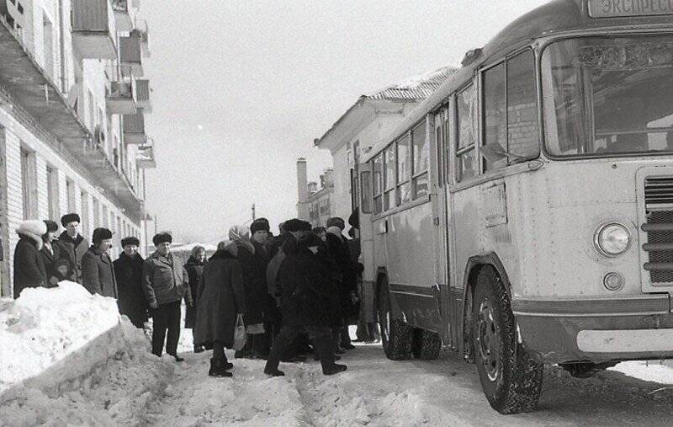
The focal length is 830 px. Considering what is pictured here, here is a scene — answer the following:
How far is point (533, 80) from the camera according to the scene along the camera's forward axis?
235 inches

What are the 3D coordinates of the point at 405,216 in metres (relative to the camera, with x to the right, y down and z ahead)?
(0.81, 0.03, 9.85)

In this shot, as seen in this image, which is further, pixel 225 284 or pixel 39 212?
pixel 39 212

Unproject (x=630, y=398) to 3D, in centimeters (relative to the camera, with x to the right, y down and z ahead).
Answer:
(250, 158, 709)

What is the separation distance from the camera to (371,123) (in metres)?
31.2

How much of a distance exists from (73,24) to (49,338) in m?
15.8

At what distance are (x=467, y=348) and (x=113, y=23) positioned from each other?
19.8 meters

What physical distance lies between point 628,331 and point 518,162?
1.41m

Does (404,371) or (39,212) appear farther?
(39,212)

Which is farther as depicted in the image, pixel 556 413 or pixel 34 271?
pixel 34 271

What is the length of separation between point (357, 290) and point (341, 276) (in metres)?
2.91

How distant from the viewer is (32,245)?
9.28m

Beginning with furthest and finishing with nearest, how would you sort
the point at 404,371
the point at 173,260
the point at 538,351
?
the point at 173,260
the point at 404,371
the point at 538,351

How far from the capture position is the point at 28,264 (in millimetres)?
9242

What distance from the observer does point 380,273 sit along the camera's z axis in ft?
37.2

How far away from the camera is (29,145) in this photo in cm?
1438

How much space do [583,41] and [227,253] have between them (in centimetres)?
517

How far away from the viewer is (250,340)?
38.9 feet

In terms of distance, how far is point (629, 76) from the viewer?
19.0 feet

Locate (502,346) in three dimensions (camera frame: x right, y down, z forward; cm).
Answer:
(125, 100, 627)

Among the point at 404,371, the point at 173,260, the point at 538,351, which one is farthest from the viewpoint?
the point at 173,260

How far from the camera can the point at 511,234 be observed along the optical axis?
238 inches

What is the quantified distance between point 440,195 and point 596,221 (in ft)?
8.99
